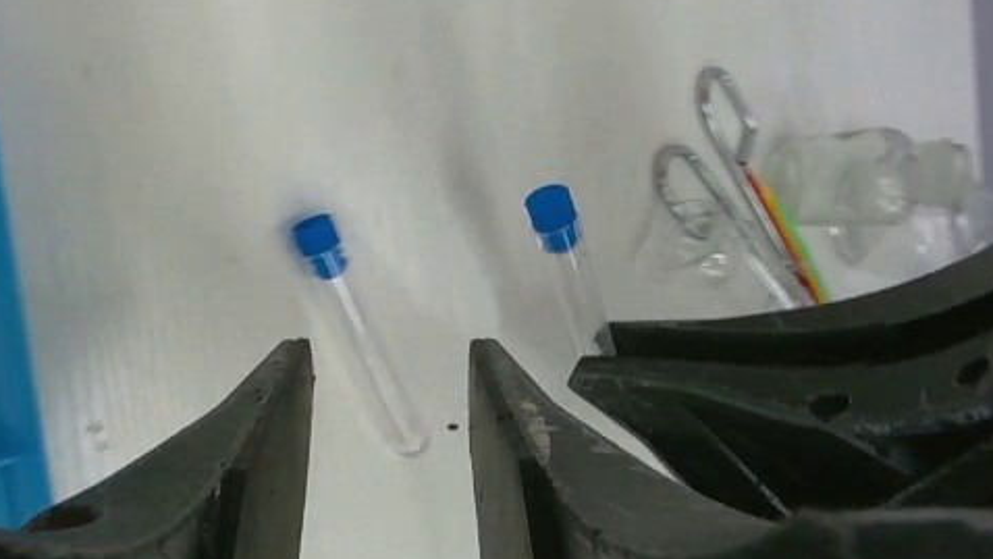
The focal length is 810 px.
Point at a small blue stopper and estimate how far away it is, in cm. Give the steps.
Position in the image: (549, 206)
Edge pixels: (544, 188), (564, 249)
Apparent size = sqrt((564 - 544)**2 + (249 - 188)**2) = 64 px
Physical size ~ 1.8 cm
Distance from the camera = focal length * physical size / apparent size = 810 * 1.8 / 64 = 22.8 cm
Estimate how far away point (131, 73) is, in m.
0.211
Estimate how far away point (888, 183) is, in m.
0.367
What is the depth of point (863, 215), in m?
0.379
